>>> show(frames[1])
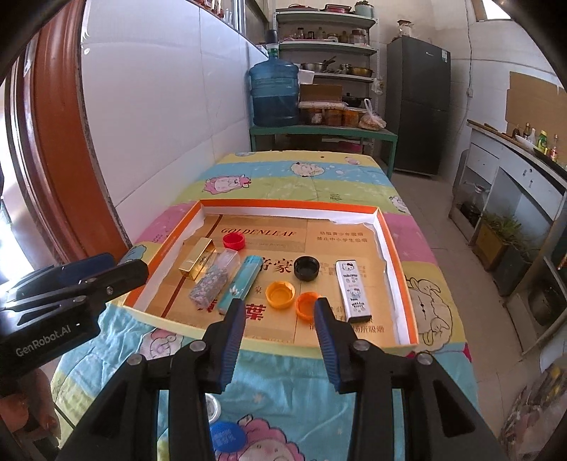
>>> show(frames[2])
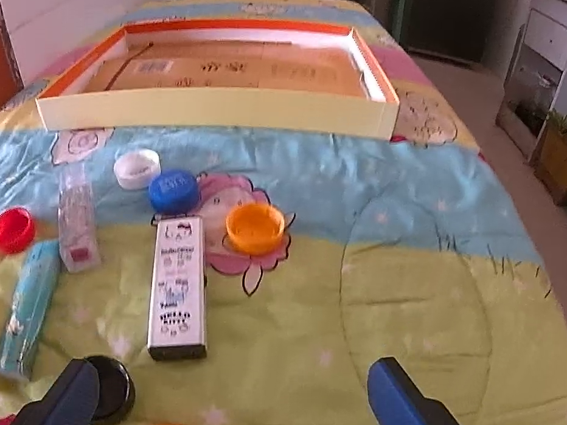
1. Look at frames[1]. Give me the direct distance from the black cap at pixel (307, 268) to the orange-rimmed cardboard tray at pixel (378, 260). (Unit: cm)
The direct distance between the black cap at pixel (307, 268) and the orange-rimmed cardboard tray at pixel (378, 260) works out to 10.0 centimetres.
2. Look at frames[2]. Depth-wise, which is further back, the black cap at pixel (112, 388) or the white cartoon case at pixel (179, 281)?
Comparing the white cartoon case at pixel (179, 281) and the black cap at pixel (112, 388), the more distant object is the white cartoon case.
